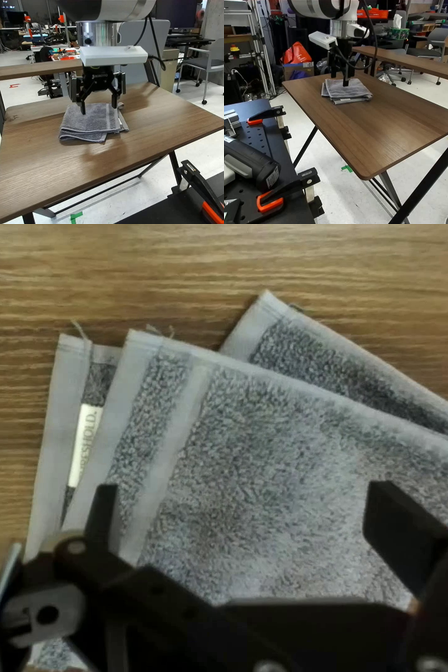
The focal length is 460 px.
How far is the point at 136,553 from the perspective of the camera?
10.00 inches

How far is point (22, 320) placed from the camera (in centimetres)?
21.2

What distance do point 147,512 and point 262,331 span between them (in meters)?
0.112

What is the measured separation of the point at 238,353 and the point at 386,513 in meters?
0.112

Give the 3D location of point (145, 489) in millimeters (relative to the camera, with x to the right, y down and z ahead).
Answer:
(-42, 22, 241)

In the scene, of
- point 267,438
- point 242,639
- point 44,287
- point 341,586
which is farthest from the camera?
point 341,586

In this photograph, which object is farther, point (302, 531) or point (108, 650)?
point (302, 531)

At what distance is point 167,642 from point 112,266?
0.185 metres

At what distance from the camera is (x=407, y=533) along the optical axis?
0.466 feet

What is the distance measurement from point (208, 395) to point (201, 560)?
0.101m

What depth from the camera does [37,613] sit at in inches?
4.20

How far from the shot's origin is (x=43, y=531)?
244 millimetres

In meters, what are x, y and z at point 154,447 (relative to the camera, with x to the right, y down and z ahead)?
(-0.036, -0.001, 0.233)

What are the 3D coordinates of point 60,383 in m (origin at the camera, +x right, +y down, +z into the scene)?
(-0.081, -0.032, 0.219)

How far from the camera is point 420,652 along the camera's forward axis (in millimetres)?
76

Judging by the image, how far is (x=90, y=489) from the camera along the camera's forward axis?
0.234 metres

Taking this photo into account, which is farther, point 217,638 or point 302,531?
point 302,531

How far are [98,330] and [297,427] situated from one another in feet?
0.373

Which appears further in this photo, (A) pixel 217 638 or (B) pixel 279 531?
(B) pixel 279 531

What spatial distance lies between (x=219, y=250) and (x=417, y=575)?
0.164 meters

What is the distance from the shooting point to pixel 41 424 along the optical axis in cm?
23.0

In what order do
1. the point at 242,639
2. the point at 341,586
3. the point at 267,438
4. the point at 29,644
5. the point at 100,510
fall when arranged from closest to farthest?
the point at 242,639 < the point at 29,644 < the point at 100,510 < the point at 267,438 < the point at 341,586

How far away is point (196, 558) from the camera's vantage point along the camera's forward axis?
0.268 metres
